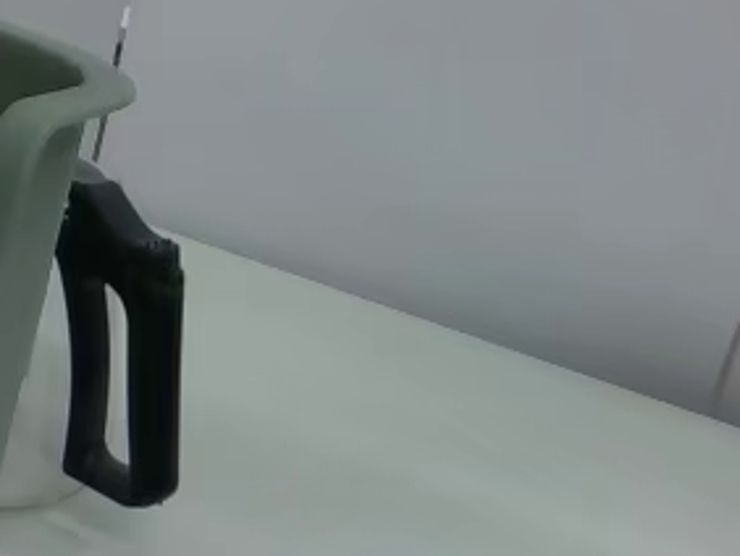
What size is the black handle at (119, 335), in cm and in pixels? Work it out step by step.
Actual size ≈ 10.8 cm
Edge pixels: (119, 187), (119, 502)
Apparent size = 502 - 187 = 315 px
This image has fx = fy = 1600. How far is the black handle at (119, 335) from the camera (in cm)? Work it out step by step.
Depth = focal length · actual size / apparent size = 1600 · 10.8 / 315 = 54.9 cm
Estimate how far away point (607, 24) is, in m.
0.86
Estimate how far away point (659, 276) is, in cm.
88.5
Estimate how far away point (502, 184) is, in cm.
89.7
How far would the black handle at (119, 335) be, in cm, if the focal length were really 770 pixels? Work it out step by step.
Depth = focal length · actual size / apparent size = 770 · 10.8 / 315 = 26.4 cm
